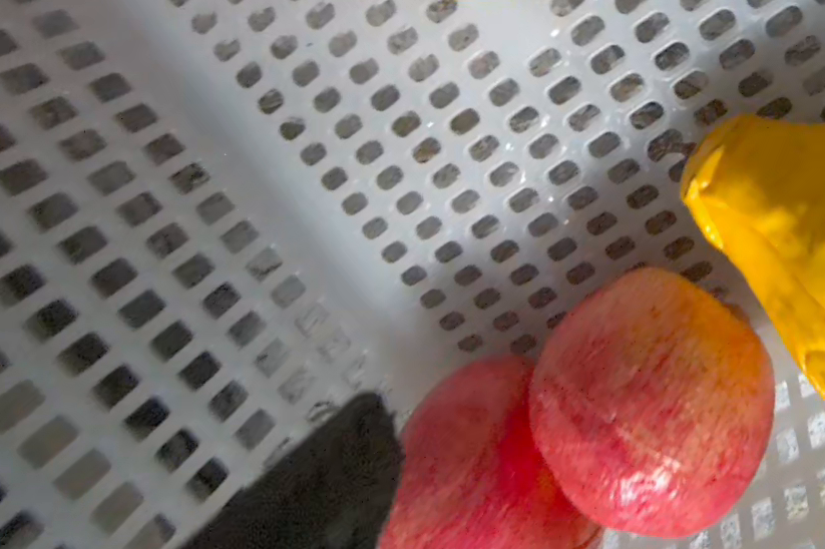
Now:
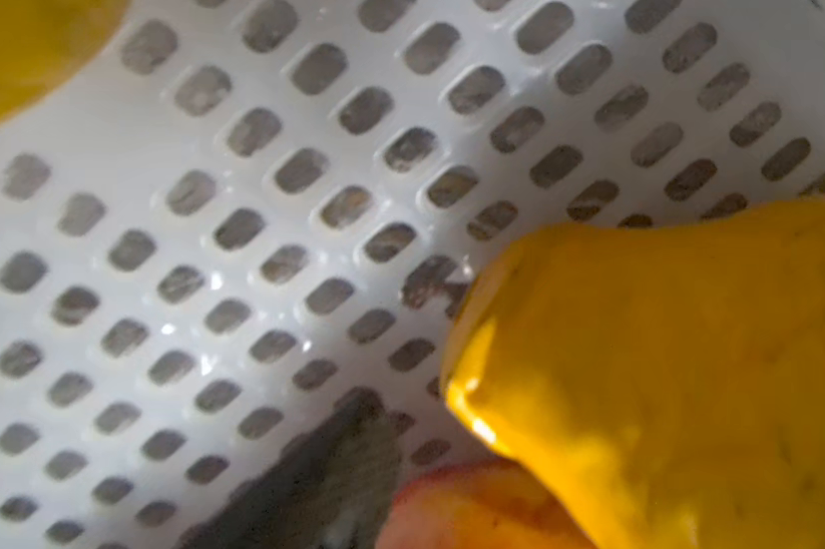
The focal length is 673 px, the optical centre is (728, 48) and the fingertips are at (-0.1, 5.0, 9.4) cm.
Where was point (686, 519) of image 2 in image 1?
out of view
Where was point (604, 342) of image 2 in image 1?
[789, 168]
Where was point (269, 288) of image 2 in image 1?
[572, 131]
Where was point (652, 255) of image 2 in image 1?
[817, 131]
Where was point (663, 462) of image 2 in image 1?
[821, 220]
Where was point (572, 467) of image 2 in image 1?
[763, 227]
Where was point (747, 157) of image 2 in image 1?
out of view
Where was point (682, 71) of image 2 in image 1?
out of view
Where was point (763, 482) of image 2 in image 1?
out of view
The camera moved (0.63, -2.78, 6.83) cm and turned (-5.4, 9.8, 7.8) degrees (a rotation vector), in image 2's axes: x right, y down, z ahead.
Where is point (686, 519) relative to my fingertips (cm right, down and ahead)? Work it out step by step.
In image 1: out of view, so can't triangulate
Estimated depth ≈ 8.0 cm
Right of the camera ≈ -0.5 cm
Down from the camera ≈ 5.2 cm
From the fingertips = (right, down, depth) - fingertips = (-0.5, 5.2, 8.0) - (-0.1, 5.0, 9.4) = (-0.4, 0.2, -1.4) cm
Would closing now pinch that exact spot? yes
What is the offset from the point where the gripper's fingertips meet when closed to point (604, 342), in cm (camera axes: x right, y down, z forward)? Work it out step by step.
In image 1: (789, 168)
Lens distortion: small
With the camera's turn undone = (789, 168) rotated by (5.4, -9.8, -7.8) degrees = (685, 102)
Shift in y = 102 - 342 = -240 px
Pixels from centre = 102 - 48 = 54 px
Depth = (focal length × move down - pixels from centre × move ahead) / shift = (673 × (-2.78) - 54 × 6.83) / (-240) = (-1870.94 - 368.82) / (-240) = -2239.76 / (-240) = 9.3 cm
Right of the camera ≈ -1.7 cm
Down from the camera ≈ 3.8 cm
From the fingertips = (right, down, depth) - fingertips = (-1.7, 3.8, 9.3) - (-0.1, 5.0, 9.4) = (-1.6, -1.2, -0.1) cm
Would closing now pinch that exact spot? maybe
